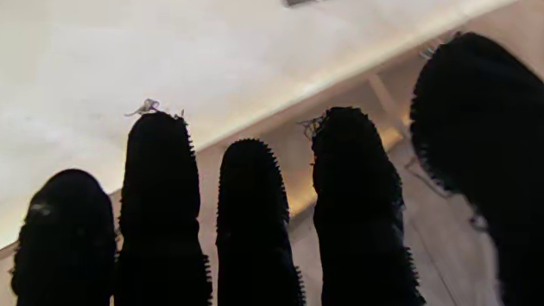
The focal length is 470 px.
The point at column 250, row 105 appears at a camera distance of 0.600 metres.
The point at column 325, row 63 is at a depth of 0.693 metres.
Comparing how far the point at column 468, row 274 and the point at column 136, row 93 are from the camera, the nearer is the point at column 136, row 93.
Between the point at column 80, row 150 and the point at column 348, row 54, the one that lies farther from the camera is the point at column 348, row 54.
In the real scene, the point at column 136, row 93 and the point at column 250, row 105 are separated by 0.144 metres, point to point.
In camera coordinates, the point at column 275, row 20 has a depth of 0.660 metres.
